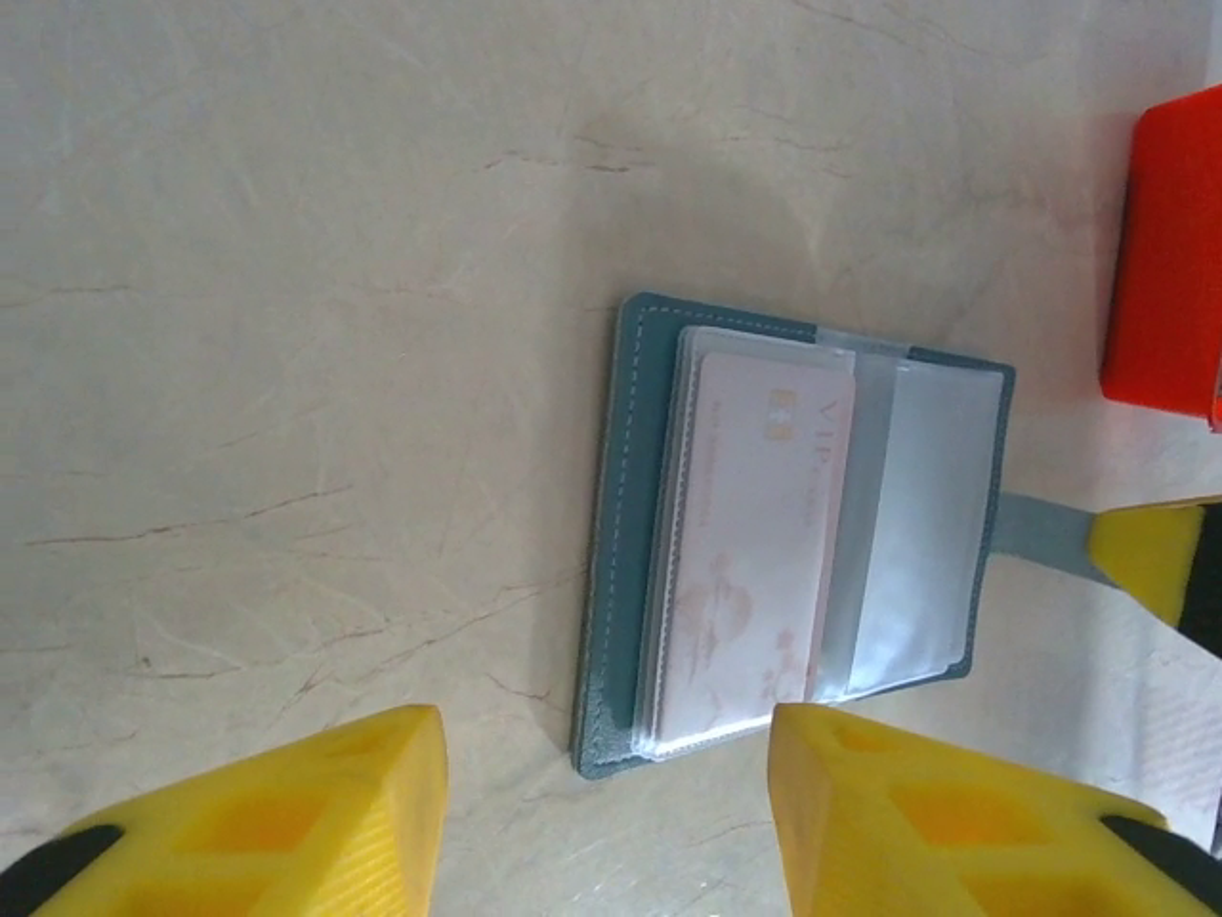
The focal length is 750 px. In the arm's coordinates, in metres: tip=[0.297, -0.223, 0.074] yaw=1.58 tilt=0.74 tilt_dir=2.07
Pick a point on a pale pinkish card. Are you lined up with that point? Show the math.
Pale pinkish card: at (755, 553)
Going straight down, the gripper lands at: (413, 626)
Gap right in the picture ≈ 0.078 m
Gap up in the picture ≈ 0.003 m
Picture right, in the arm's axes = (cos(yaw), sin(yaw)) = (cos(1.58), sin(1.58)) = (-0.009, 1.000)
Picture up, in the arm's axes = (-sin(yaw), cos(yaw)) = (-1.000, -0.009)
Move = gap right * picture right + gap up * picture up = 0.078 * (-0.009, 1.000) + 0.003 * (-1.000, -0.009) = (-0.004, 0.078) m
Goal = tip + move = (0.297, -0.223) + (-0.004, 0.078) = (0.293, -0.145) m
Length of the move = sqrt((-0.004)^2 + 0.078^2) = 0.078 m
Lined up (within 0.02 m)? 0.078 >= 0.02, so no
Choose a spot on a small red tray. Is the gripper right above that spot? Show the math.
Small red tray: at (1169, 256)
Going straight down, the gripper lands at: (413, 626)
Gap right in the picture ≈ 0.291 m
Gap up in the picture ≈ 0.085 m
Picture right, in the arm's axes = (cos(yaw), sin(yaw)) = (cos(1.58), sin(1.58)) = (-0.009, 1.000)
Picture up, in the arm's axes = (-sin(yaw), cos(yaw)) = (-1.000, -0.009)
Move = gap right * picture right + gap up * picture up = 0.291 * (-0.009, 1.000) + 0.085 * (-1.000, -0.009) = (-0.088, 0.290) m
Goal = tip + move = (0.297, -0.223) + (-0.088, 0.290) = (0.209, 0.067) m
Length of the move = sqrt((-0.088)^2 + 0.290^2) = 0.303 m
Lined up (within 0.02 m)? 0.303 >= 0.02, so no
